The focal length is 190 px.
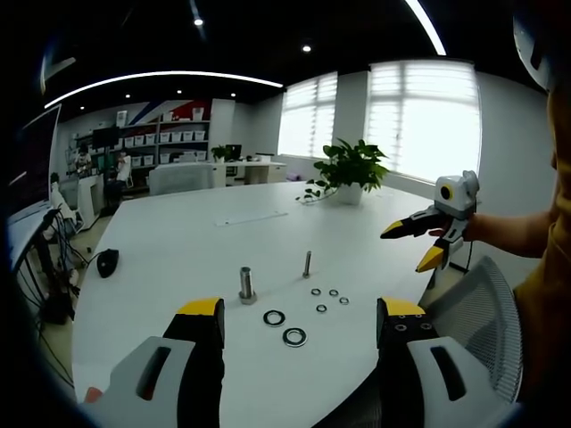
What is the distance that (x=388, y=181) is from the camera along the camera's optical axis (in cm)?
235.1

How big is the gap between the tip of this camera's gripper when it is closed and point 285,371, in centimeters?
15.3

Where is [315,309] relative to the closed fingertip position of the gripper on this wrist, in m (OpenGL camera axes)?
(0.033, -0.100, -0.184)

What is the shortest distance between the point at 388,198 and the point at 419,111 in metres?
1.623

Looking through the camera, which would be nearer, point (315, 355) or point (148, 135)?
point (315, 355)

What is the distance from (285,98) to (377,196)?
3.977 meters

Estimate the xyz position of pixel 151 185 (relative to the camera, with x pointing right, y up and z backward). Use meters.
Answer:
(-0.844, 0.198, -0.868)

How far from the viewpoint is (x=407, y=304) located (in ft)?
0.278

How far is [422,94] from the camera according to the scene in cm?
168.6

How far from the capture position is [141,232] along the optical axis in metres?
0.467

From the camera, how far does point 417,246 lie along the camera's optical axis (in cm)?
56.7

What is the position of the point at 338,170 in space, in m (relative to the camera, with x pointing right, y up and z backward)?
(0.235, 0.255, -0.968)

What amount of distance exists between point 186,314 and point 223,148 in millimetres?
3677

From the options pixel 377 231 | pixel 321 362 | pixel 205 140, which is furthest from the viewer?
pixel 205 140

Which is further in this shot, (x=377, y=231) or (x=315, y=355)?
(x=377, y=231)

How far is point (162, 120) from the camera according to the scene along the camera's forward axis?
352.2cm

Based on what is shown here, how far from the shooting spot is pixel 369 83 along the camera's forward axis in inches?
88.71

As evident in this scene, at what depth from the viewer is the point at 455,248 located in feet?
0.673

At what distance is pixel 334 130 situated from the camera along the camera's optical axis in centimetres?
296.8

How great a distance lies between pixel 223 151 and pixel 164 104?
2.841 metres

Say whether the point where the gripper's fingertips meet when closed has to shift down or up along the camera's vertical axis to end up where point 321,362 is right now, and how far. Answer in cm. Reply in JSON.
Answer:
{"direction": "down", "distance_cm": 13.6}

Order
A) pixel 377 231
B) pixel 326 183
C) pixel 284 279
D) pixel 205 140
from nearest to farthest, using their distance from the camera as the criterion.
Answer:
pixel 284 279, pixel 377 231, pixel 326 183, pixel 205 140

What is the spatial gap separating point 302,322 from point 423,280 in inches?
13.15

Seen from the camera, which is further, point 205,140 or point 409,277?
point 205,140

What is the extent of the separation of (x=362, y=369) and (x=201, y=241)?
0.484 m

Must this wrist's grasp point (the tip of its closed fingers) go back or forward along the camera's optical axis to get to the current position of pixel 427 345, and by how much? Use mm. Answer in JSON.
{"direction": "back", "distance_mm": 68}

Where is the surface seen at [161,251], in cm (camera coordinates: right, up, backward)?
(-34.8, -8.5, -39.9)
